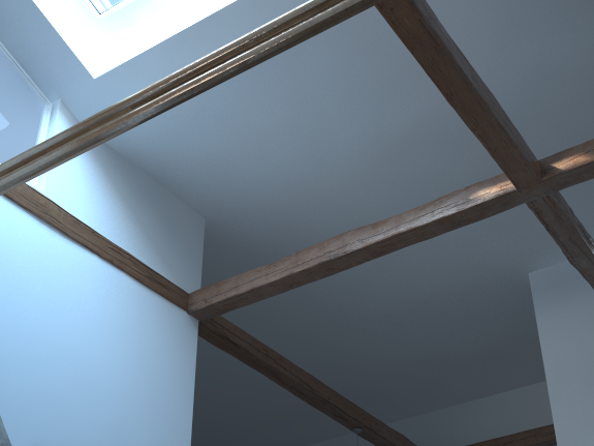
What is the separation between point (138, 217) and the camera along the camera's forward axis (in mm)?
5314

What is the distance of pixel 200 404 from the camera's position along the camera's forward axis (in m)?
8.16

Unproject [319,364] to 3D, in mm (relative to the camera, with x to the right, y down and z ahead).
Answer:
(189, 1175, 7548)

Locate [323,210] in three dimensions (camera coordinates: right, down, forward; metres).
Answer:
(0.17, -0.08, 5.82)

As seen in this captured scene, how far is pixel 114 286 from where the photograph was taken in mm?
4924

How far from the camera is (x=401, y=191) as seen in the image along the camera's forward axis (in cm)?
567

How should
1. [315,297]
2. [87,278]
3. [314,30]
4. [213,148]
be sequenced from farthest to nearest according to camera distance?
[315,297] > [213,148] > [87,278] > [314,30]

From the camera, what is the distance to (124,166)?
537 centimetres

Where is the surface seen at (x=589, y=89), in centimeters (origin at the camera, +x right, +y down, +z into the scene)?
(158, -72, 495)

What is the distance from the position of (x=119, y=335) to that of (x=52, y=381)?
0.57 metres

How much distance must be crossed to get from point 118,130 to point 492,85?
2.22 meters

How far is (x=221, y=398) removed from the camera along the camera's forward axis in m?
8.07

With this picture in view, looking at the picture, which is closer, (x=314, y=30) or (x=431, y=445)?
(x=314, y=30)

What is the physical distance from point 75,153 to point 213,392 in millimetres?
4620

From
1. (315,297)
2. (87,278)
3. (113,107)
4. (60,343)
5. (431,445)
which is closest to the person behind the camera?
(113,107)

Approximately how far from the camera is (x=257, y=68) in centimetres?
483

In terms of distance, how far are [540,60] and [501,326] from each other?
282cm

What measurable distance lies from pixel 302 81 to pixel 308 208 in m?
1.12

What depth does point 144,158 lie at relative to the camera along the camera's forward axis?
5414 millimetres

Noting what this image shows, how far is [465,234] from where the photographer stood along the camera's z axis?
238 inches

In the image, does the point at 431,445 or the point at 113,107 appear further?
the point at 431,445

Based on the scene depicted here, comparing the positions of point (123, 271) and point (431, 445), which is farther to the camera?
point (431, 445)

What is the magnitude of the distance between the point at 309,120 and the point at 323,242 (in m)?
0.69
